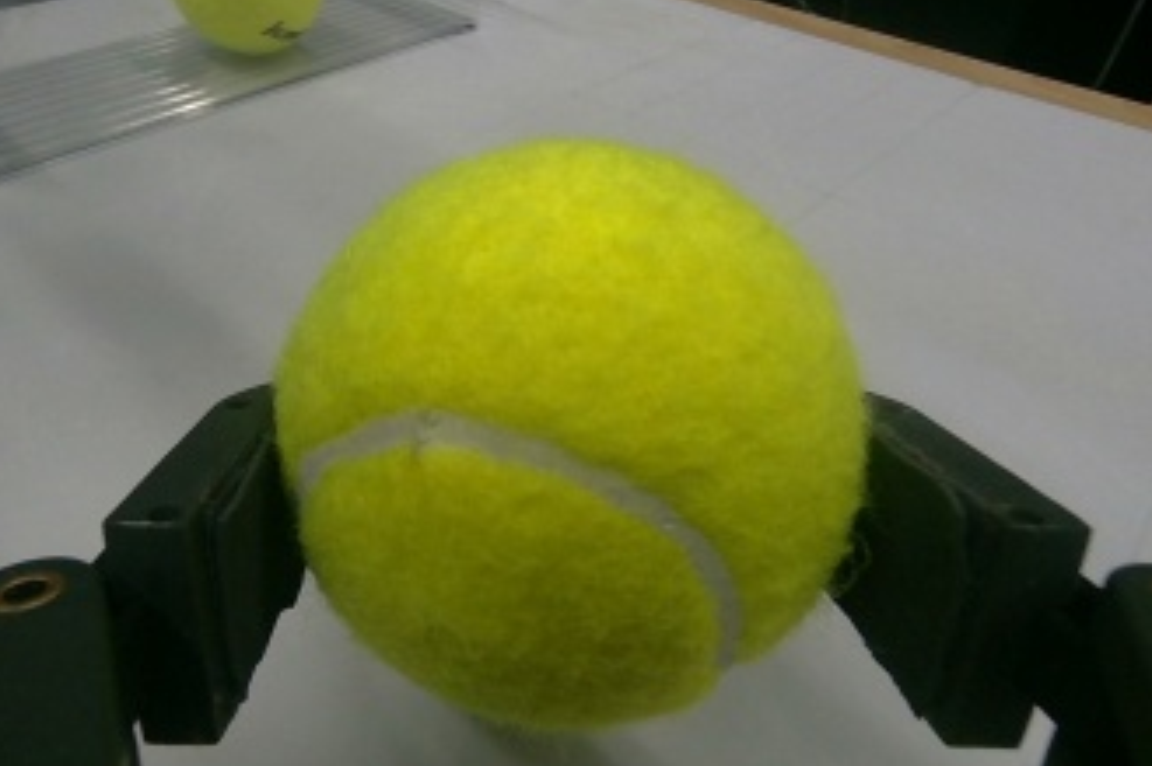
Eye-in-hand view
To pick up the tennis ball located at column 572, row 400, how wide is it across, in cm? 5.3 centimeters.
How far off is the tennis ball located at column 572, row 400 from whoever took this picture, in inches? 2.3 inches.
